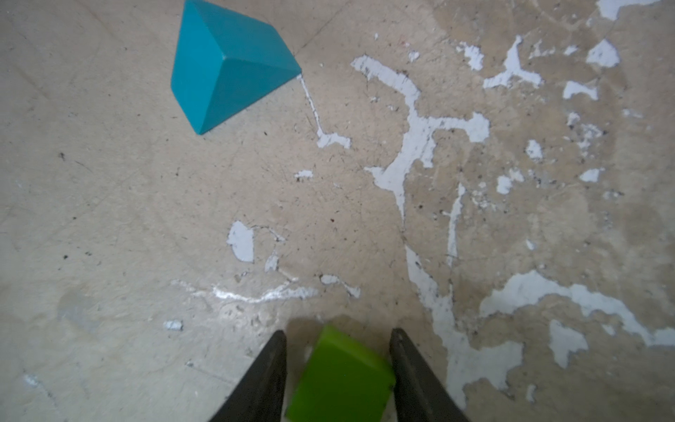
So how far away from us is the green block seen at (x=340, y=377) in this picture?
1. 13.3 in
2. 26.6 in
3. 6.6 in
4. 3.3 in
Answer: 4
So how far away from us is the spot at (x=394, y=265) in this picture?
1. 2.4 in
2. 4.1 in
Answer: 2
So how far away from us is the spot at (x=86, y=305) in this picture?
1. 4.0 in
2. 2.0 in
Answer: 1
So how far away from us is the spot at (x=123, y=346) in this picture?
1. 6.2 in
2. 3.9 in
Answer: 2
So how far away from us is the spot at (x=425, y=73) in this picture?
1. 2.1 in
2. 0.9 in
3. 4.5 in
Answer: 3
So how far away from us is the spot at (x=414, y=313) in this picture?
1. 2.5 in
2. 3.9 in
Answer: 2
